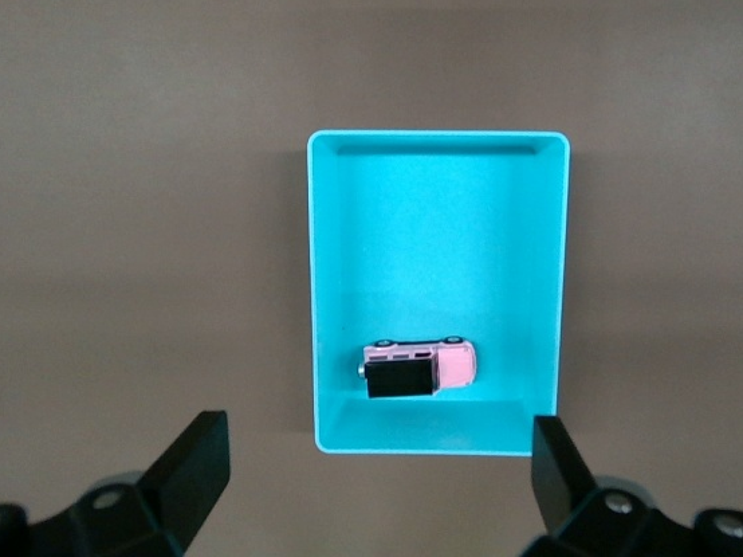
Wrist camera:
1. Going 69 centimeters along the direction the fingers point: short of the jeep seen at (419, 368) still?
No.
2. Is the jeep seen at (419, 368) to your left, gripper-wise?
No.
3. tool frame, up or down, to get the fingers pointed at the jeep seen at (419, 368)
Down.
